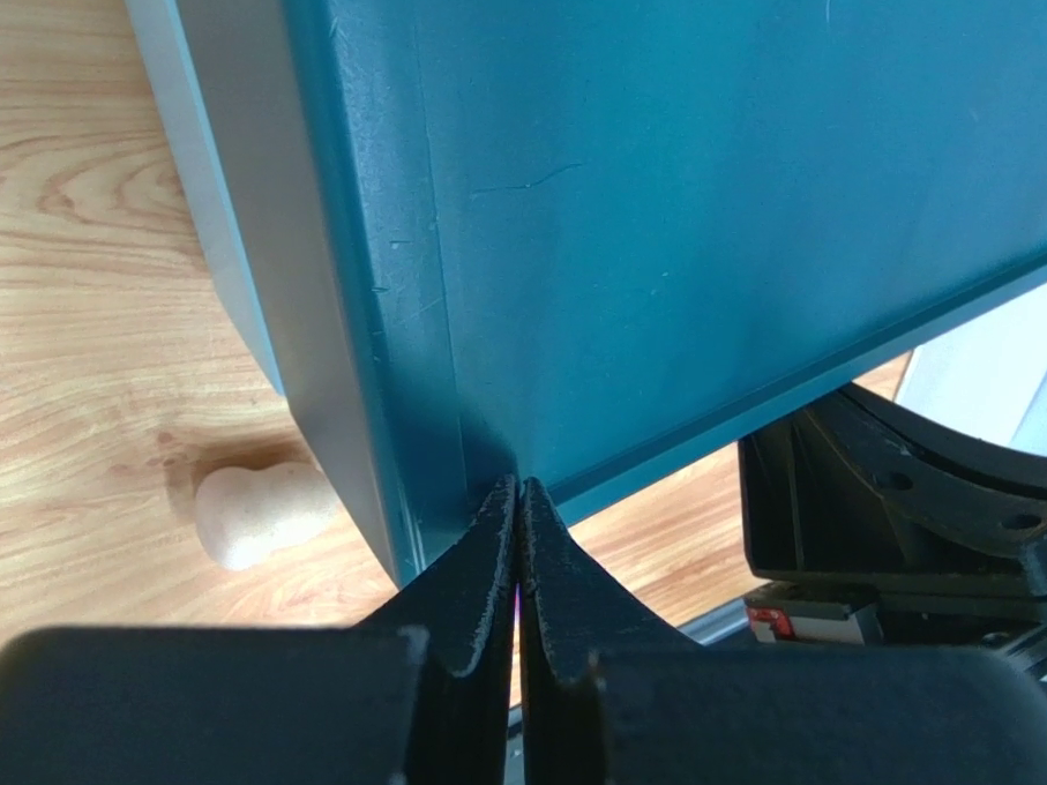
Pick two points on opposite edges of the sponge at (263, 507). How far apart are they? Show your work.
Physical size ≈ 3.4 cm
Edge pixels: (245, 467), (282, 549)
Apparent size = √((282 - 245)² + (549 - 467)²) = 90 px
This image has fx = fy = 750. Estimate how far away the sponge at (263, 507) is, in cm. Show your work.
Depth = focal length · physical size / apparent size = 750 · 3.4 / 90 = 28.3 cm
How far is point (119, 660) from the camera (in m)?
0.03
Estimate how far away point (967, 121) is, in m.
0.17
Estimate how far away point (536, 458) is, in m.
0.15
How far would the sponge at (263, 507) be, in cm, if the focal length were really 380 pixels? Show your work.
Depth = focal length · physical size / apparent size = 380 · 3.4 / 90 = 14.4 cm
